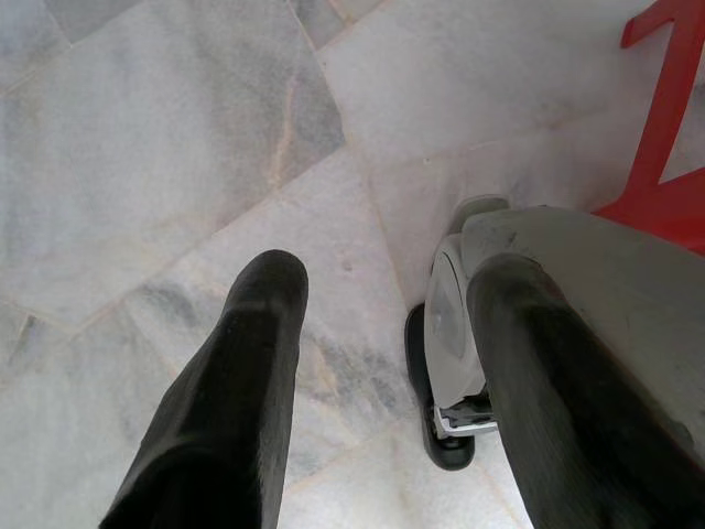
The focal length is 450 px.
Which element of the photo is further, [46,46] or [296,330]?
[46,46]

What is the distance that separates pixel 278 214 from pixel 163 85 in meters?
0.240

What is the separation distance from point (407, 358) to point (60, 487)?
492mm

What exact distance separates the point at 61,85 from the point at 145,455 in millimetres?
727

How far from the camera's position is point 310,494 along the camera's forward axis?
574mm

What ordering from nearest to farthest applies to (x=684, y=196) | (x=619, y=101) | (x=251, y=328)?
1. (x=251, y=328)
2. (x=684, y=196)
3. (x=619, y=101)

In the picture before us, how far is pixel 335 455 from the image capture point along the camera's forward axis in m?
0.575

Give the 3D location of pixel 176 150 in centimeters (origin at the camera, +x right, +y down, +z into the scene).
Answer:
(-24.1, -15.8, 60.1)

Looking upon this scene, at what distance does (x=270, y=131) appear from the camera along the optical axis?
59.3cm

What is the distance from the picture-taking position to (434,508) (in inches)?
22.24

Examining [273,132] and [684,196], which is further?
[273,132]

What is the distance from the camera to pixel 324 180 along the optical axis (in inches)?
23.08

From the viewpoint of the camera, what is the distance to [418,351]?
0.553 metres

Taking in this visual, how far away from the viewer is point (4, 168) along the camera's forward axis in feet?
2.020

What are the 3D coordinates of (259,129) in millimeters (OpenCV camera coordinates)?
(-128, -184, 594)

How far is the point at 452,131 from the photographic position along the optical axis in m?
0.579

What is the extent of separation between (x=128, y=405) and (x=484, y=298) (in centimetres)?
62.4

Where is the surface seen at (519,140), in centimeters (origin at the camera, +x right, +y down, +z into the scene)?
(21.2, -16.4, 57.4)

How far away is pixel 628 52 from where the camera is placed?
0.569 metres

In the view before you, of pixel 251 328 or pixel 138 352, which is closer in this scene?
pixel 251 328

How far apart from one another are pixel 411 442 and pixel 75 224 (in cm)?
53.5

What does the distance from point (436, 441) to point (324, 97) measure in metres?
0.461

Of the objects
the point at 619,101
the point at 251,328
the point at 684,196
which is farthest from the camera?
the point at 619,101
